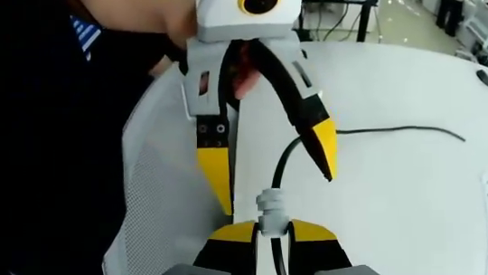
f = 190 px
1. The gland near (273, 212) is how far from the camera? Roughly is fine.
The camera is separated from the gland near (273, 212) by 11 cm.
